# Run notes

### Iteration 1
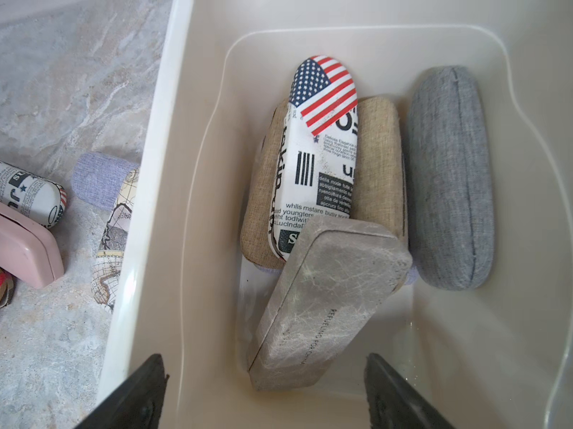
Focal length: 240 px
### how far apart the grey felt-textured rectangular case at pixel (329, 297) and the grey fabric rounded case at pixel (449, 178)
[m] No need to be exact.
0.11

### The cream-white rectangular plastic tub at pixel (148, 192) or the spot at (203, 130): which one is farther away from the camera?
spot at (203, 130)

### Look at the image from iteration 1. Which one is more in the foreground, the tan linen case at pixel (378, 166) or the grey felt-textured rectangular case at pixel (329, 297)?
grey felt-textured rectangular case


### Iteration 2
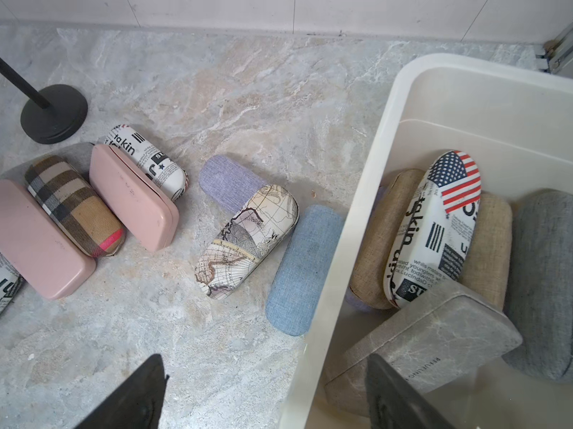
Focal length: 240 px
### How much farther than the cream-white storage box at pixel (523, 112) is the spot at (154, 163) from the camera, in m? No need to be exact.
0.11

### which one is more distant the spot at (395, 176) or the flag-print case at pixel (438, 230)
spot at (395, 176)

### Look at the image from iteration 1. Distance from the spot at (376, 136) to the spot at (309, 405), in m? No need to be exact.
0.23

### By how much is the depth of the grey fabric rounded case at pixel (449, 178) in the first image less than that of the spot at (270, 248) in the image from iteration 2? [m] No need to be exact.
0.11

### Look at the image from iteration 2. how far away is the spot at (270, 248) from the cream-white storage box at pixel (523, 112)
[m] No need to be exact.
0.25

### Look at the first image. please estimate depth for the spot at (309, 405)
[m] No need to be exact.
0.21

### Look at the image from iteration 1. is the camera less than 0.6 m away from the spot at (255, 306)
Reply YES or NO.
YES

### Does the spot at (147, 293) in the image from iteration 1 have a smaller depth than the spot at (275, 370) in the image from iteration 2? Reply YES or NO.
YES

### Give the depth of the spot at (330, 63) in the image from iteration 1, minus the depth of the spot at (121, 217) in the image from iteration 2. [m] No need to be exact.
-0.11

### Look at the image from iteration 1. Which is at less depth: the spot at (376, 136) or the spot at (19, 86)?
spot at (376, 136)

